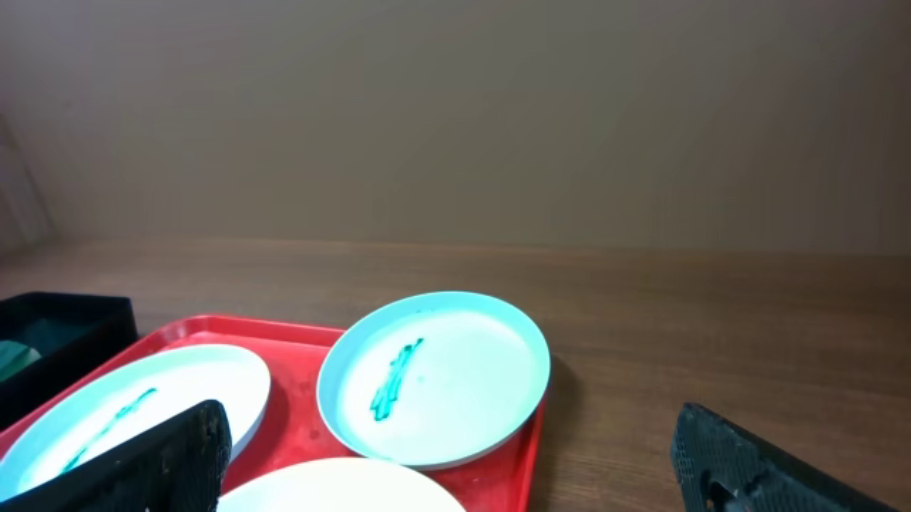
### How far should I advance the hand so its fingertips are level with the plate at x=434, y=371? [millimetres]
237

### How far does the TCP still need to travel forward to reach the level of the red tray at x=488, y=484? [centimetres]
13.7

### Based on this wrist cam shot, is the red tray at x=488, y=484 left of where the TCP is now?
no

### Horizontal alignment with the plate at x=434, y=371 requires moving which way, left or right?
left

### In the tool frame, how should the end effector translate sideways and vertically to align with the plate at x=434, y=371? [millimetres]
left by 15 and down by 178

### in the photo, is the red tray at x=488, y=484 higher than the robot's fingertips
no

